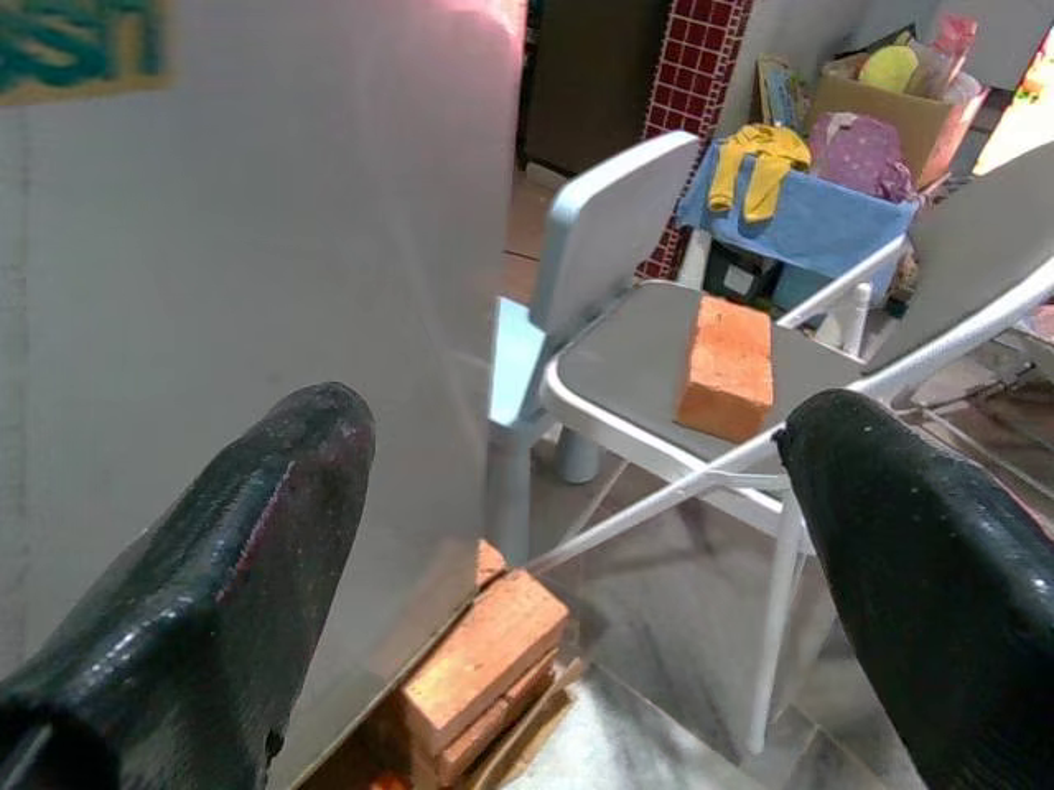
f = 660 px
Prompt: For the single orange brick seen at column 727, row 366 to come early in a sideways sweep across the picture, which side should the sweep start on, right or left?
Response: right

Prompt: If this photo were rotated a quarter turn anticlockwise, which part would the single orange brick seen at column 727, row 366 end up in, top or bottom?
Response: top

